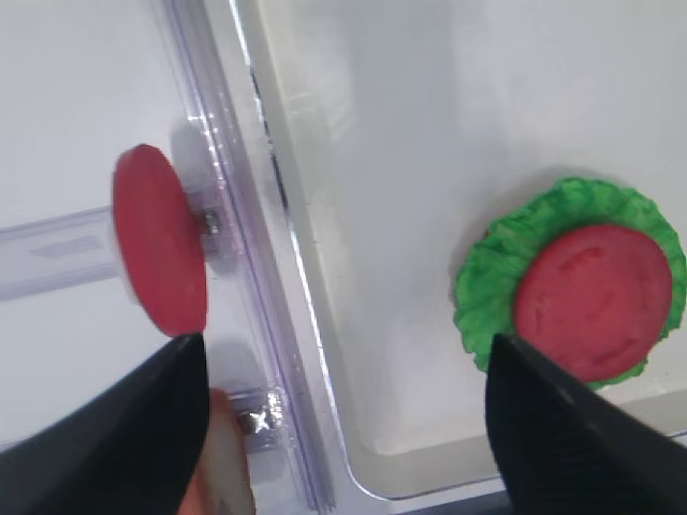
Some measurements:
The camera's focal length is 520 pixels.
Tell which is farther away: the surface at (129, 461) or the surface at (257, 161).
Answer: The surface at (257, 161)
Tell which is farther away: the surface at (430, 76) or the surface at (331, 385).
Answer: The surface at (331, 385)
Tell which is farther away: the surface at (291, 441) or the surface at (8, 165).
Answer: The surface at (291, 441)
Work out how far the surface at (239, 101) is from the camera's viewpoint. [mm]
Answer: ~247 millimeters
Let me check the distance from the surface at (257, 161) to the surface at (291, 441). [mm]
Answer: ~159 millimeters
Straight-line distance, the surface at (8, 165) to the surface at (430, 76)? [mm]
Answer: ~202 millimeters
